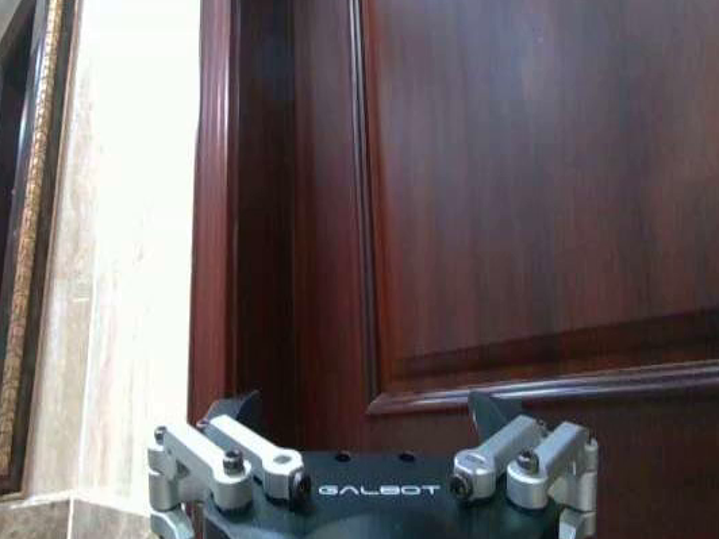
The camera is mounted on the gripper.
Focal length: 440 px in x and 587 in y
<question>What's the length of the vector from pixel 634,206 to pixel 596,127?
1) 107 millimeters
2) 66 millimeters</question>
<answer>2)</answer>
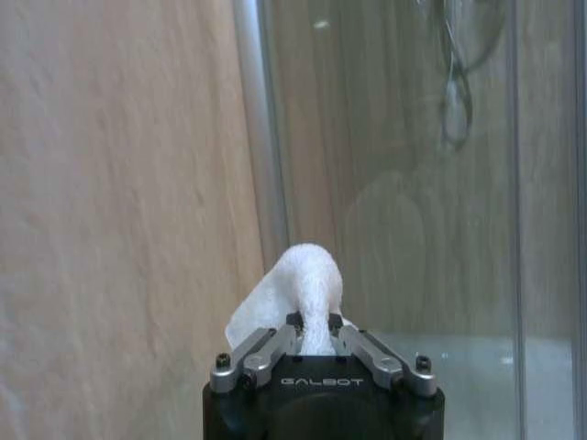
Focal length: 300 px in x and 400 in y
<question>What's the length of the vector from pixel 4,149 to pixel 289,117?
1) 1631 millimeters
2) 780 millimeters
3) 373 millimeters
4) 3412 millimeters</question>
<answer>3)</answer>
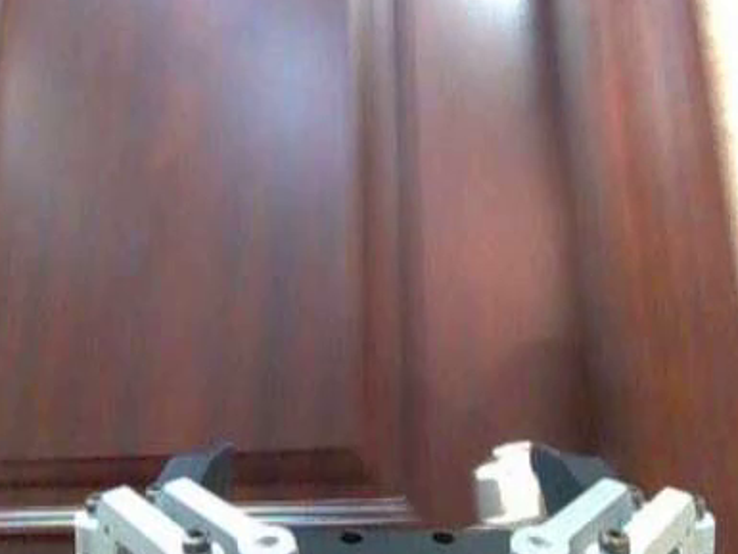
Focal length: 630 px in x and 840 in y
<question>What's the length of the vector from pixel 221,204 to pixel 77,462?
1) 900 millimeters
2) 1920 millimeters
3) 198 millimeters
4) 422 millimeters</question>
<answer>3)</answer>
